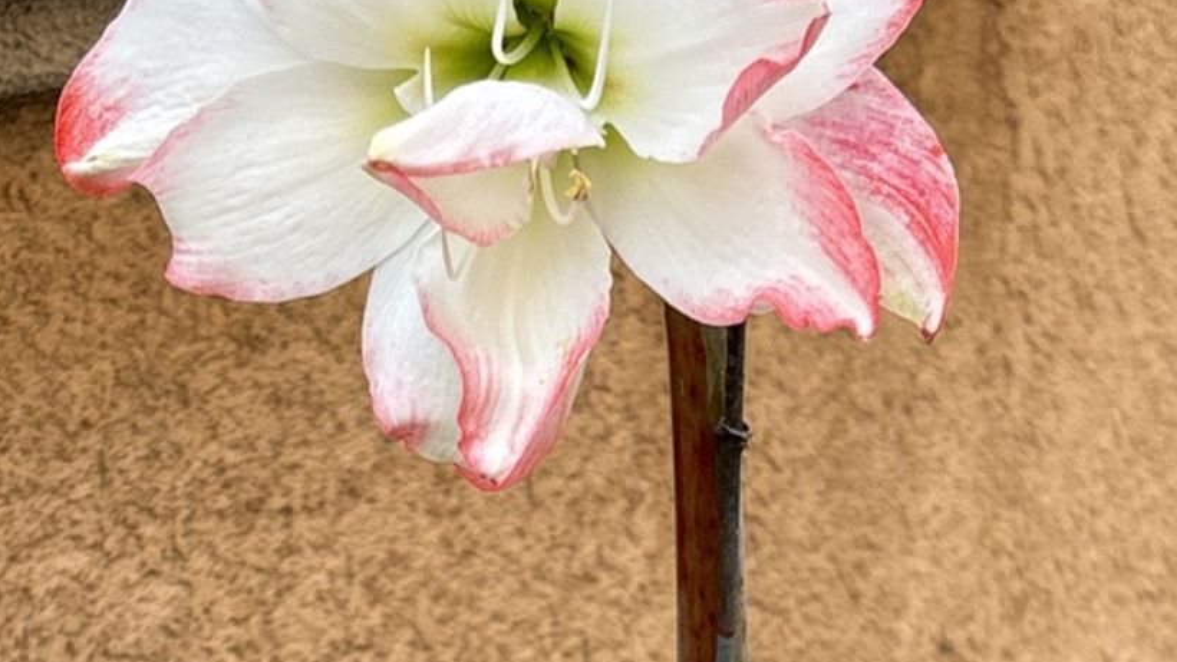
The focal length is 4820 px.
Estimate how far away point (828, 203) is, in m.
1.09
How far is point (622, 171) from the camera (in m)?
1.10
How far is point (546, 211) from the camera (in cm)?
110.1
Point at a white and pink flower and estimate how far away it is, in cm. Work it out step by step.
Pixel: (537, 43)
Endpoints: (66, 94), (917, 3)
Size in the image = √((917 − 66)² + (94 − 3)²) = 856 px
Real size ≈ 19.5 cm
Distance from the camera = focal length × real size / size in the image = 4820 × 19.5 / 856 = 109.8 cm
